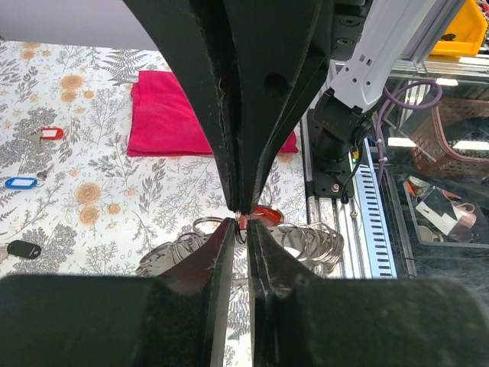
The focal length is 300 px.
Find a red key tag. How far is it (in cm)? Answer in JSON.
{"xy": [50, 133], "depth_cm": 54.5}
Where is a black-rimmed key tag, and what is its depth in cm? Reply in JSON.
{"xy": [21, 248], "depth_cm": 43.7}
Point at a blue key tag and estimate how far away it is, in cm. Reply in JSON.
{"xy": [14, 183], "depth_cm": 48.8}
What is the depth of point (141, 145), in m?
0.526
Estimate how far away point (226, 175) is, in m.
0.127
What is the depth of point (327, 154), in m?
0.533
